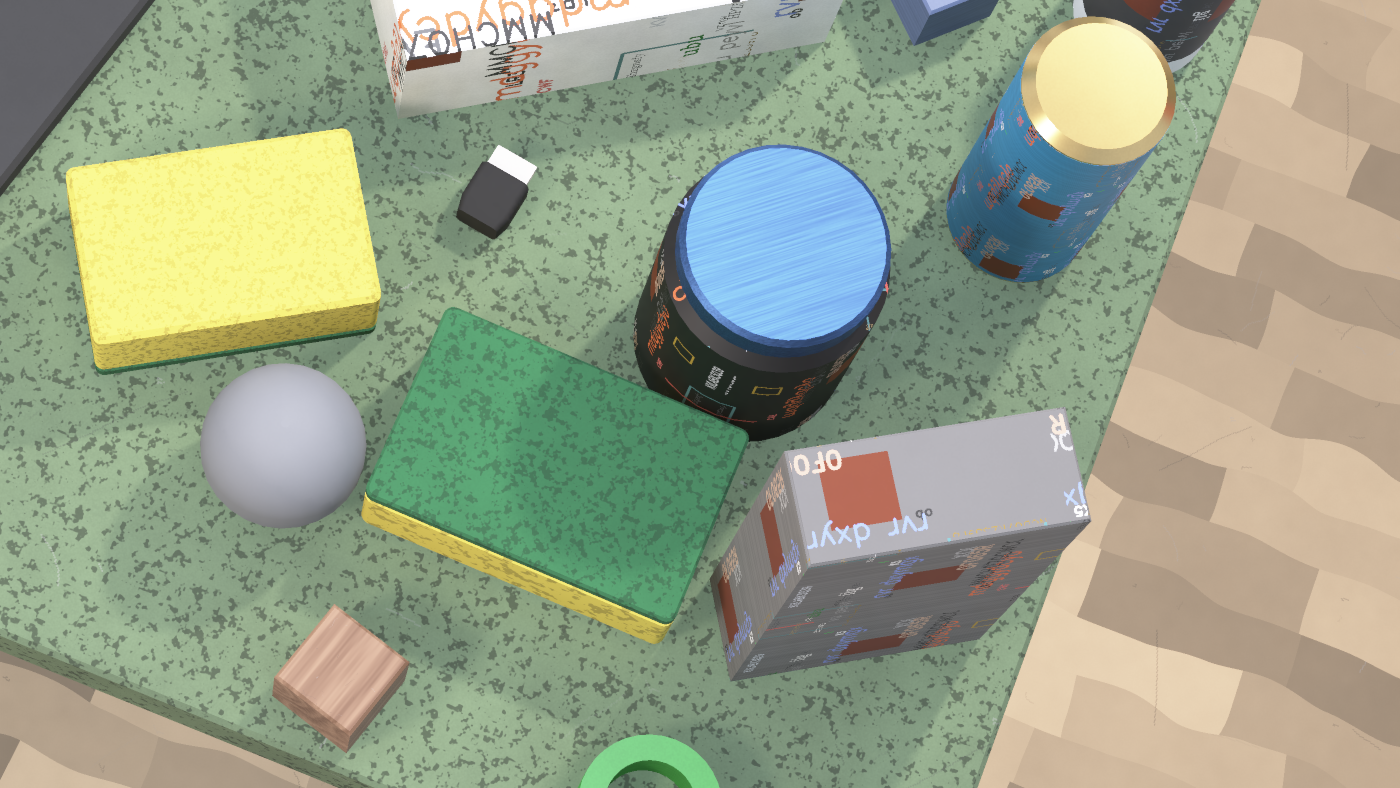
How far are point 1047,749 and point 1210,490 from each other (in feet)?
0.611

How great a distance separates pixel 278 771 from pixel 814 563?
93.9cm

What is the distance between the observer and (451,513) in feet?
4.048

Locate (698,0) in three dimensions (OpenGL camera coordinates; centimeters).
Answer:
(-0.1, 13.9, -127.7)

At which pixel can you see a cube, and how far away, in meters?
(340, 678), 1.218 meters

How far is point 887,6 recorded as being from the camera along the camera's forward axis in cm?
135.1

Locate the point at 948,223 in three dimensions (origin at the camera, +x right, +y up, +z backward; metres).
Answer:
(0.091, 0.062, -1.323)

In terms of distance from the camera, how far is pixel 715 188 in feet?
3.940

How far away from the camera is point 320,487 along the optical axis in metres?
1.222

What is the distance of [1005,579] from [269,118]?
32.4cm

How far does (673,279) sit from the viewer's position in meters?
1.209

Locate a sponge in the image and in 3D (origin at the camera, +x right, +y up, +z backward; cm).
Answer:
[223,251], at (-16.4, 4.9, -124.7)

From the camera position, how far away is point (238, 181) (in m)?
1.255

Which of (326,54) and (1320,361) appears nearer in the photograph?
(326,54)

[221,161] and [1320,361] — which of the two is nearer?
[221,161]

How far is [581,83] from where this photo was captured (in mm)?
1322

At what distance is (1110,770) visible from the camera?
6.752 feet

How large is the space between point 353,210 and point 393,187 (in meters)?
0.049
